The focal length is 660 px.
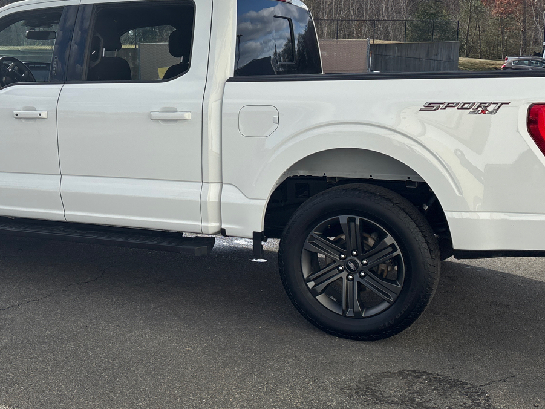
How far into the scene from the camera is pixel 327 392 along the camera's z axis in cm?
338

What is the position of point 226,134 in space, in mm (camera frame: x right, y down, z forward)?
(-280, -427, 3975)

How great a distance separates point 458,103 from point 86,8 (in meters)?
2.49

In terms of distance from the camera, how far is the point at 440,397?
3409 millimetres

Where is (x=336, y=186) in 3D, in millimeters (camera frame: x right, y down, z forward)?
(381, -115, 4068)

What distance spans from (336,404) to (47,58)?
9.67 feet

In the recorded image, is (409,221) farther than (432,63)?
No

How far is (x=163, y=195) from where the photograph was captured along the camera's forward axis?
162 inches

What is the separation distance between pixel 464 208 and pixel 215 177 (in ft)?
4.69

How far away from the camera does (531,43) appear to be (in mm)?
52461

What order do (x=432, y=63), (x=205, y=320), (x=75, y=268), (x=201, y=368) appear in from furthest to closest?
(x=432, y=63), (x=75, y=268), (x=205, y=320), (x=201, y=368)

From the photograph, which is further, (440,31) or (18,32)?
(440,31)

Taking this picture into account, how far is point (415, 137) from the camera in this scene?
3.70 meters

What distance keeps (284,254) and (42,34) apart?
7.58 feet

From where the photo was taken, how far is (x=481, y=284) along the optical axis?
5.15 meters

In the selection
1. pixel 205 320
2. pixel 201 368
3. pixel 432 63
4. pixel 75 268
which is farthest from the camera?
pixel 432 63

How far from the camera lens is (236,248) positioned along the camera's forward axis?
5.76m

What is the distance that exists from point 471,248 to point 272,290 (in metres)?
1.54

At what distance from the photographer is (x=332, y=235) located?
13.3 ft

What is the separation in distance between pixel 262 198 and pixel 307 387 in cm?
115

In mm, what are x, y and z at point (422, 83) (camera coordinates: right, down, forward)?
(806, -661, 3662)

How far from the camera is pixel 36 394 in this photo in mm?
3170

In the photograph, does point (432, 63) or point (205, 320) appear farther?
point (432, 63)
